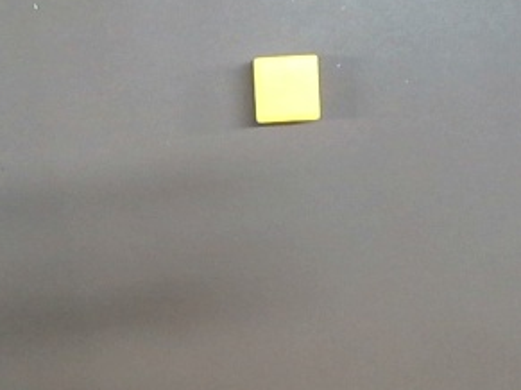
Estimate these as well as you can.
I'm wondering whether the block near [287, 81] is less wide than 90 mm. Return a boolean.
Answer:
true
